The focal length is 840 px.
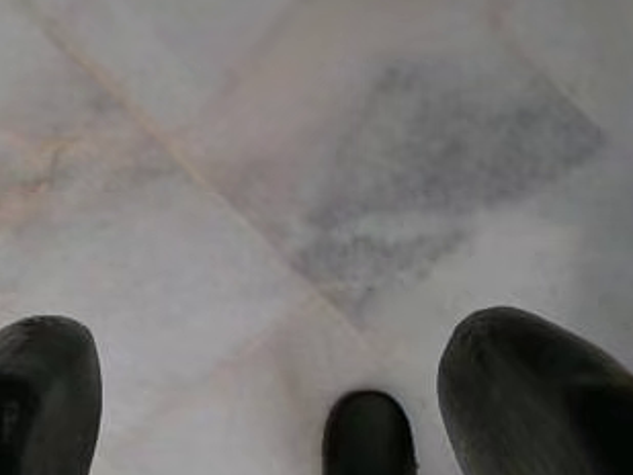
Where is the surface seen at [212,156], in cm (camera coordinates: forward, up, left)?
(68.0, 6.5, 8.6)

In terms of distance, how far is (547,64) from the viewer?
27.68 inches

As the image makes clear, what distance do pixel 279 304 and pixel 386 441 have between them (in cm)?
13.5

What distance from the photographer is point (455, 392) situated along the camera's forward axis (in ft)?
0.334

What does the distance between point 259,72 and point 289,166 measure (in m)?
0.082

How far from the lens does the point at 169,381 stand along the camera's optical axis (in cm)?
65.8

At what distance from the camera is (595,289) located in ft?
2.248

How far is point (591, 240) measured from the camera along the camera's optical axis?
2.261 ft

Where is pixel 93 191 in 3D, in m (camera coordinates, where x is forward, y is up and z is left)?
(0.674, 0.038, 0.184)

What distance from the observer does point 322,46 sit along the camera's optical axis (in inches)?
27.36

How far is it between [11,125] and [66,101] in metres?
0.051

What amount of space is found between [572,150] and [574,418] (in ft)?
2.137

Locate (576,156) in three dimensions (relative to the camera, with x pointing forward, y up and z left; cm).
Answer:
(69.6, 6.3, -20.4)

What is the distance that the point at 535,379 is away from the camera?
0.084 metres

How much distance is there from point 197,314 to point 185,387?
0.060 metres

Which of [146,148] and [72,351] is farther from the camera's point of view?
[146,148]

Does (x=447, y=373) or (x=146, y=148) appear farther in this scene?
(x=146, y=148)

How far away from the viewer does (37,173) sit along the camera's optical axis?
0.674 metres

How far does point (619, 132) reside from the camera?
70.0 centimetres

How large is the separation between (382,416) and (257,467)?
0.107m

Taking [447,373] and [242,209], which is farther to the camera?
[242,209]
